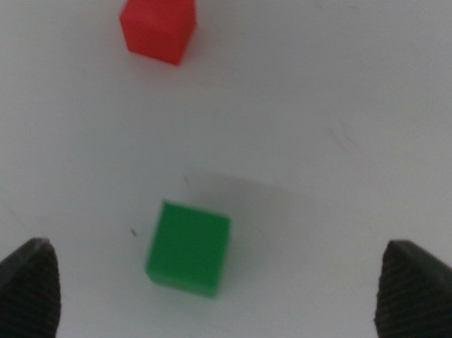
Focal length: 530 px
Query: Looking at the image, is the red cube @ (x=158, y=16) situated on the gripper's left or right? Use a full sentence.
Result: In this image, the red cube @ (x=158, y=16) sits on the gripper's left.
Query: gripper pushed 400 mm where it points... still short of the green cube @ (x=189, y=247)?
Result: nope
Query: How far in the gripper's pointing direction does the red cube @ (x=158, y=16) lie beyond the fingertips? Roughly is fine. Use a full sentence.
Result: Along the tool axis, the red cube @ (x=158, y=16) sits beyond the tool tip by 36 cm.
